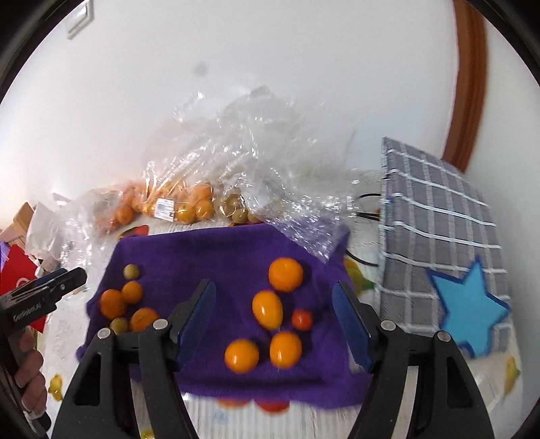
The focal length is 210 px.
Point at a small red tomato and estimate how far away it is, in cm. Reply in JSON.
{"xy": [301, 319], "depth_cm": 19.6}
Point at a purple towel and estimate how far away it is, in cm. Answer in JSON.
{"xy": [216, 256], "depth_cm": 27.7}
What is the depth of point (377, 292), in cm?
20.8
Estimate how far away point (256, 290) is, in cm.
24.0
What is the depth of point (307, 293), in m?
0.230
